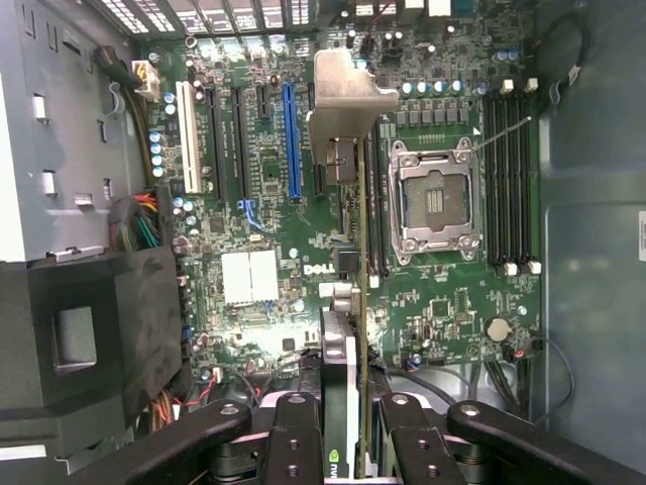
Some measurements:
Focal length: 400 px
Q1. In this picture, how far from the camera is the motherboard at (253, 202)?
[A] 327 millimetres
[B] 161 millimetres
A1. A

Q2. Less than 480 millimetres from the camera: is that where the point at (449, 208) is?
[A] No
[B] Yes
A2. B

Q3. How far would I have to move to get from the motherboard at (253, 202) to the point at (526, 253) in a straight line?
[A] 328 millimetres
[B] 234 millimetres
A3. B

